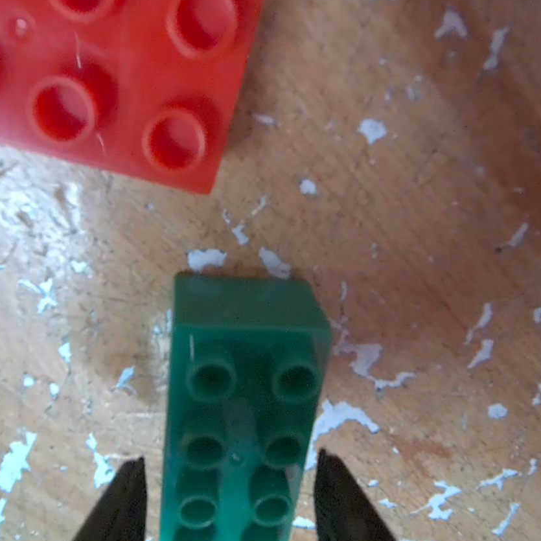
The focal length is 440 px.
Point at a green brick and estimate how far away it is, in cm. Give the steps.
Position in the image: (251, 334)
Edges: (167, 424), (310, 433)
Span in pixels = √((310 − 167)² + (433 − 424)²) = 143 px
Real span ≈ 2.9 cm
Depth = focal length × real span / span in pixels = 440 × 2.9 / 143 = 8.9 cm
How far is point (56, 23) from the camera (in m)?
0.062
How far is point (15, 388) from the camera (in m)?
0.104
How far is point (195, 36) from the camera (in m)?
0.062
